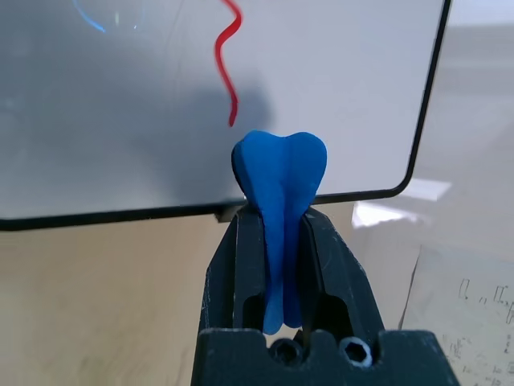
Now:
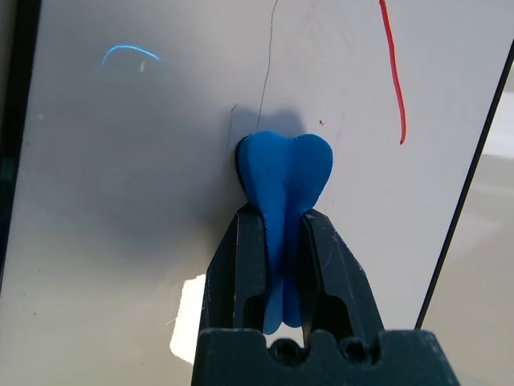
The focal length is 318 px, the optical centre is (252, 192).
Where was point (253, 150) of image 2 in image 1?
moved
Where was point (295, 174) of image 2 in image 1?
moved
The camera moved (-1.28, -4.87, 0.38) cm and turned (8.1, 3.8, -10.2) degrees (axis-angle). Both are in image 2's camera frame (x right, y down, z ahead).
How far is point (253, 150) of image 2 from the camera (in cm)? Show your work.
In image 1: it moved, so can't triangulate
Depth by eye ≈ 10.7 cm
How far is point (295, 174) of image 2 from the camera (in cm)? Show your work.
In image 1: it moved, so can't triangulate
Depth by eye ≈ 11.2 cm
